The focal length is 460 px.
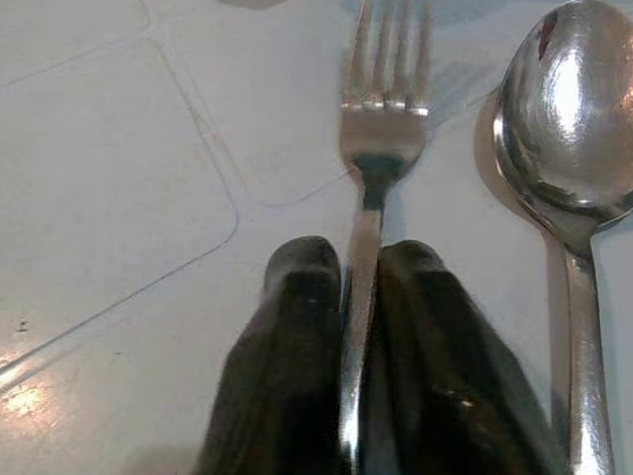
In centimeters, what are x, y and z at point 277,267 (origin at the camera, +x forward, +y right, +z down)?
(9.9, -0.8, 0.6)

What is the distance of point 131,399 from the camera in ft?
0.303

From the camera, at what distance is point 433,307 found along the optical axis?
7.2 cm

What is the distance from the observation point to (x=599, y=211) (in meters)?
0.104

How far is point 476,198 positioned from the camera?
114 millimetres

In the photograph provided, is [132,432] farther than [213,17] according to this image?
No

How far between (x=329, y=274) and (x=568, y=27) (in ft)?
0.312

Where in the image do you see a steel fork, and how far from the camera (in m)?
(383, 116), 0.127 m

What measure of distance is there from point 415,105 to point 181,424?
0.100 metres

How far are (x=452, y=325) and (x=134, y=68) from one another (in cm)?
13.8

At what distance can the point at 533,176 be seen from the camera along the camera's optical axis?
4.30 inches

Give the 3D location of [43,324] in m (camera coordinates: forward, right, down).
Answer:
(0.103, -0.061, 0.019)

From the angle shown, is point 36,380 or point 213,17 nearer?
point 36,380

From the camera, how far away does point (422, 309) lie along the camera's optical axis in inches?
2.86

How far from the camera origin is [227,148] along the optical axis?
0.428 feet

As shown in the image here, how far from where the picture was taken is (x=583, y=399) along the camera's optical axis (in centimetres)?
8.6

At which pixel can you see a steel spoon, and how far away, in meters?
(579, 102), 0.117 meters

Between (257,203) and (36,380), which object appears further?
(257,203)

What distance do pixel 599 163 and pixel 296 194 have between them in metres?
0.073
